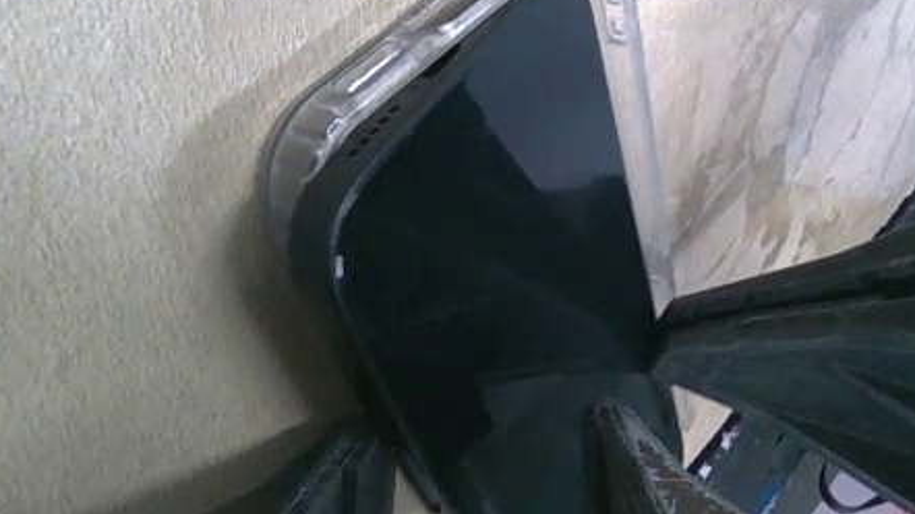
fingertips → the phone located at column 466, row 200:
4cm.
